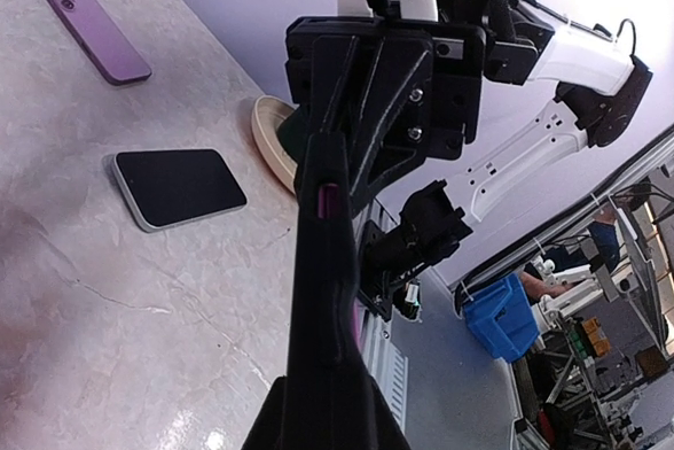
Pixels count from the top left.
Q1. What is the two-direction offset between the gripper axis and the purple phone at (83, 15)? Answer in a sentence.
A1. Move 25.0 centimeters left and 10.0 centimeters up.

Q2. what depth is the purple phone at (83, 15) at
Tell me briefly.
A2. 35.5 centimeters, roughly.

